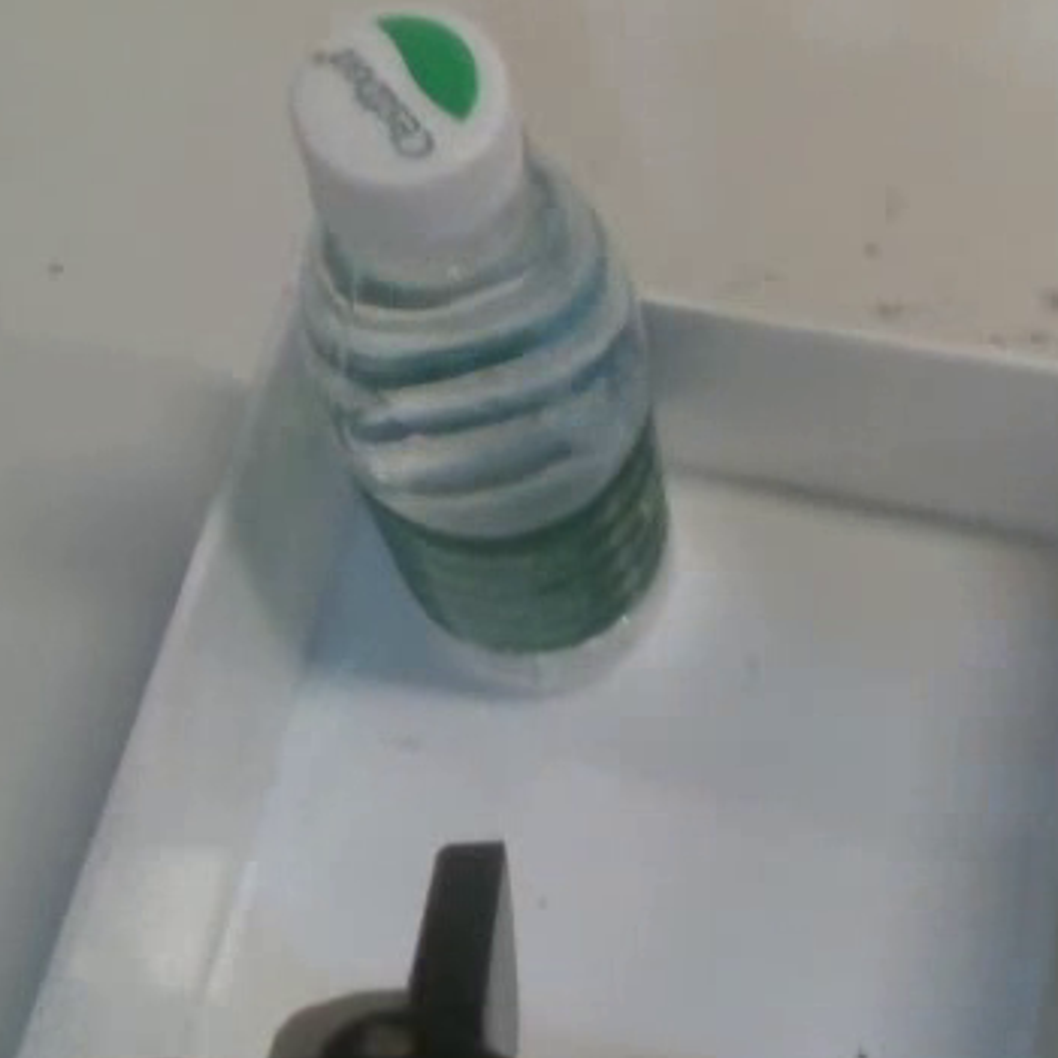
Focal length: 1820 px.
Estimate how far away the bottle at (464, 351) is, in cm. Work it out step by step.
Real size ≈ 5.6 cm
Opposite edges: (328, 407), (631, 285)
Size in pixels = √((631 − 328)² + (407 − 285)²) = 327 px
Depth = focal length × real size ÷ size in pixels = 1820 × 5.6 ÷ 327 = 31.2 cm
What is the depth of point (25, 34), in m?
0.509
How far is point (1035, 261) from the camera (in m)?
0.455
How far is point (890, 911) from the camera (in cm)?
39.6
